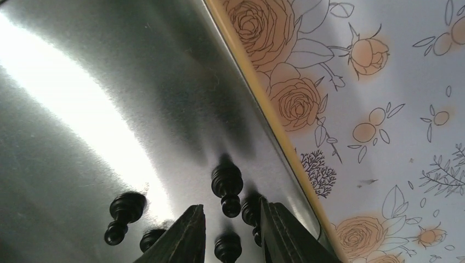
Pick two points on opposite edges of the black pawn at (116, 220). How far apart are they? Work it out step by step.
True size: about 2.5 cm
Edge pixels: (104, 237), (139, 193)
Size in pixels = sqrt((139 - 104)^2 + (237 - 193)^2) = 56 px
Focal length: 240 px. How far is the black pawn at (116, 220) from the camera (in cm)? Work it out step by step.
Distance = focal length * true size / size in pixels = 240 * 2.5 / 56 = 10.7 cm
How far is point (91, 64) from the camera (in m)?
0.09
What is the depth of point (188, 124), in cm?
10.8
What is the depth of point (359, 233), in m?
0.15
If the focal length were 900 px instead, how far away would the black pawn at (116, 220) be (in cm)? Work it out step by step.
Distance = focal length * true size / size in pixels = 900 * 2.5 / 56 = 40.2 cm
